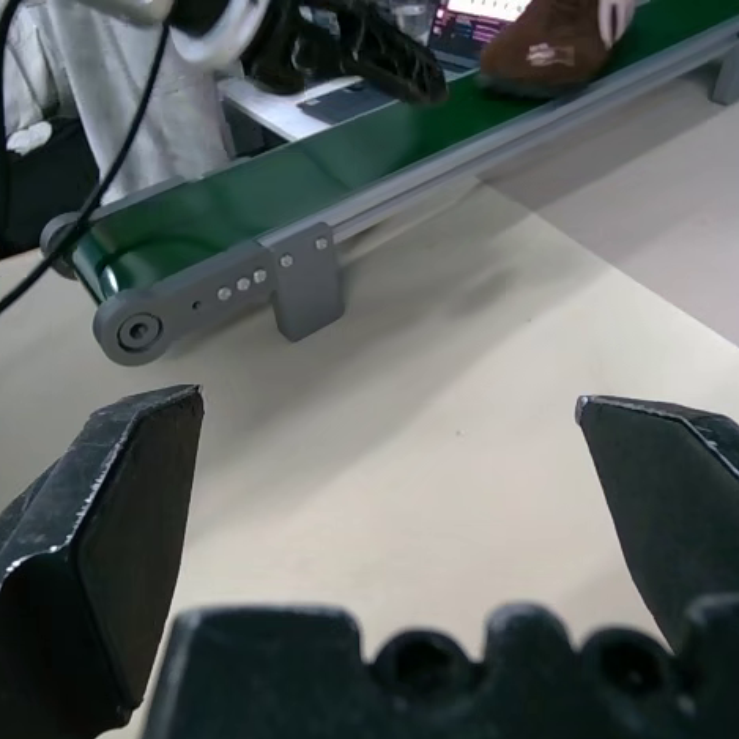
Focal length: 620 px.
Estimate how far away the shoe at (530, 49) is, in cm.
38.3
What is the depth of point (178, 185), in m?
0.35
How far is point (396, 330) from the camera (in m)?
0.36
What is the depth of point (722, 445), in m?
0.07
